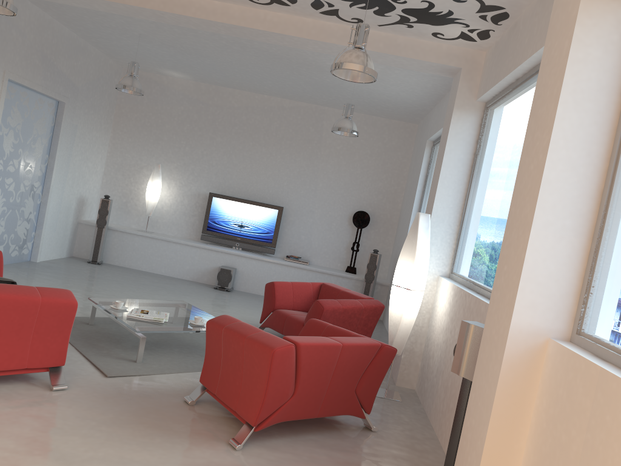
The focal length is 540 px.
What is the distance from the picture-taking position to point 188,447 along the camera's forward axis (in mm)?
3339

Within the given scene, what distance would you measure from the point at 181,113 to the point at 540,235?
8303 mm

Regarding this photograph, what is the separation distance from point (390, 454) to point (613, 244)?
2.19 metres

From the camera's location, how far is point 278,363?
11.2 ft

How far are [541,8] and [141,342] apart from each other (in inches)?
162

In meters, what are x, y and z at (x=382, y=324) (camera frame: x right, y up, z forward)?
(1.18, -1.50, 8.85)

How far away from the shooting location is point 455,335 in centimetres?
443

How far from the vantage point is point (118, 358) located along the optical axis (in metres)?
4.65

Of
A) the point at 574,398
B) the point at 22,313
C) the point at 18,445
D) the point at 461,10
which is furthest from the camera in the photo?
the point at 461,10

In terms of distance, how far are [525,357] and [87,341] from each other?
3.87 meters

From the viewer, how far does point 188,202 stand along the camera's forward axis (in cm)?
991

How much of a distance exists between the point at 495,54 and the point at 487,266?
204 centimetres

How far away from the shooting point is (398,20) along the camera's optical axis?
5.06m

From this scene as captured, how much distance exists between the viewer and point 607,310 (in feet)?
8.04

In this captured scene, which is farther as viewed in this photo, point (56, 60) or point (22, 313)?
point (56, 60)

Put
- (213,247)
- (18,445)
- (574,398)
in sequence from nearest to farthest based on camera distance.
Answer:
(574,398) < (18,445) < (213,247)

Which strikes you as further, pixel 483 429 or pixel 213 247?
pixel 213 247

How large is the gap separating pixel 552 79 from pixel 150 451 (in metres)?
3.07

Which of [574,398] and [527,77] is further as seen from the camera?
[527,77]

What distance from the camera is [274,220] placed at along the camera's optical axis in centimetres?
961

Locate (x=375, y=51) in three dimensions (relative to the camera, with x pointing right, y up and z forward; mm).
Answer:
(661, 1836, 5454)

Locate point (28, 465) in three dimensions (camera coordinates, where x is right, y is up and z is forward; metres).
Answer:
(-1.47, -1.21, 2.80)

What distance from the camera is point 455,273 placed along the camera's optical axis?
5288mm
